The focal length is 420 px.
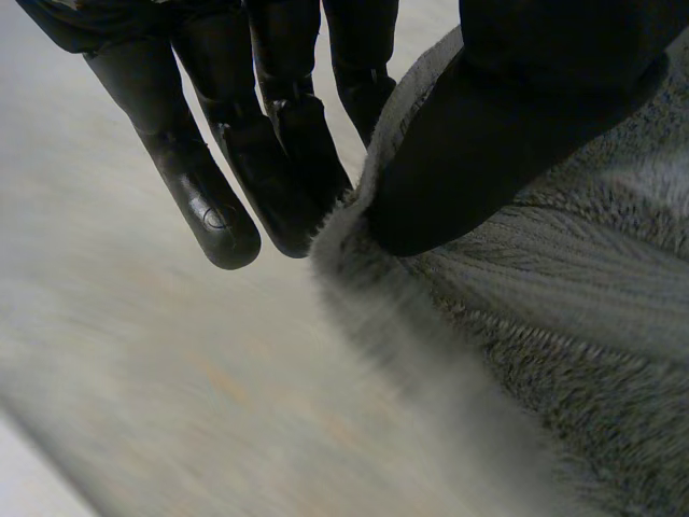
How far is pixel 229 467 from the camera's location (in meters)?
0.51

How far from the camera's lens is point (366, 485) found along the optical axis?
1.599ft

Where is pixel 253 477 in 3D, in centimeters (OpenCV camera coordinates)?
(-11.1, 26.1, 50.8)

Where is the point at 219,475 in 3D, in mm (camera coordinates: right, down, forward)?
(-155, 262, 515)

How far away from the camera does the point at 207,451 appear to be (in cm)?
52.2

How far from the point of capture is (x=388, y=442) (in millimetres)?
492

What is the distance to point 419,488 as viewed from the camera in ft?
1.57

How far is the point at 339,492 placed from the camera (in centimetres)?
49.0

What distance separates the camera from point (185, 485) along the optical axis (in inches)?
20.39

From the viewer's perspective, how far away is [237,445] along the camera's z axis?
20.40 inches
